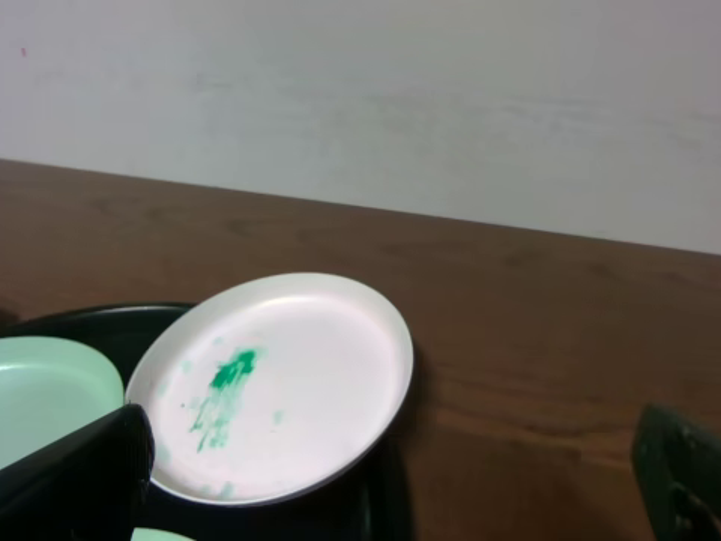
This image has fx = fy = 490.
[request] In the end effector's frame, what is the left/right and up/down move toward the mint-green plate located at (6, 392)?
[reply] 10.1in to the left, 5.5in down.
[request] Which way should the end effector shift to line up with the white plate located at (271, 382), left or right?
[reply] Left.
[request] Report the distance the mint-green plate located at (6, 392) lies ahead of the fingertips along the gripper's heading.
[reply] 7.4in.
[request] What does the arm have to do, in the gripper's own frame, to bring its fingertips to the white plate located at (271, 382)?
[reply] 3.1in to the left, 5.3in down, 7.7in forward.
